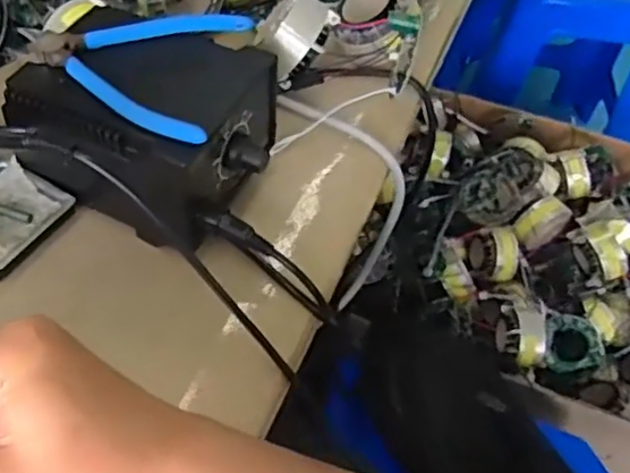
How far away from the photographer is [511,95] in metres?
1.375

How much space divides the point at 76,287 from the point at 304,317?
0.459ft

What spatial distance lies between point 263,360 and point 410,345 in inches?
10.30

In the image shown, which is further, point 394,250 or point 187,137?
point 394,250

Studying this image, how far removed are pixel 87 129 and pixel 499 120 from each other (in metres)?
0.783

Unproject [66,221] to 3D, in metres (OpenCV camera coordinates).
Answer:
(-0.164, -0.010, 0.428)

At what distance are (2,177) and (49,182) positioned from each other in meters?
0.031

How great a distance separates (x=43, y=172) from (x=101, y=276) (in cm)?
8.5

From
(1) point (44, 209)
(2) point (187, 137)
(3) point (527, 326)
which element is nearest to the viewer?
(2) point (187, 137)

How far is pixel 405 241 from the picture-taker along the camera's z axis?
893mm

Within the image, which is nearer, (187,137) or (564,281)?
(187,137)

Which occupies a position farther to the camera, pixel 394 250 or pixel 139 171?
pixel 394 250

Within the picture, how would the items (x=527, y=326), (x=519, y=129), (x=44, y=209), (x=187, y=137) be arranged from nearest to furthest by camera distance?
(x=187, y=137) → (x=44, y=209) → (x=527, y=326) → (x=519, y=129)

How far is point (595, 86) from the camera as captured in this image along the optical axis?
1682 millimetres

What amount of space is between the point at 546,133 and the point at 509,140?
59 mm

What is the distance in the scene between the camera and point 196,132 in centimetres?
36.1

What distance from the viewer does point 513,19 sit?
1336 mm

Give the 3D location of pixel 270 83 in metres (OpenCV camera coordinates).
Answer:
(-0.030, -0.100, 0.436)

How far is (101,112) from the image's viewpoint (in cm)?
37.7

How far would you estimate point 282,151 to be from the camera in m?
0.484

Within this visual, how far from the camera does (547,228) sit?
873mm

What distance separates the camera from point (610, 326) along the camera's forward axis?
87.7cm

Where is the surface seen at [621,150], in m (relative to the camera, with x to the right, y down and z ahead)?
(0.424, -0.125, 1.032)
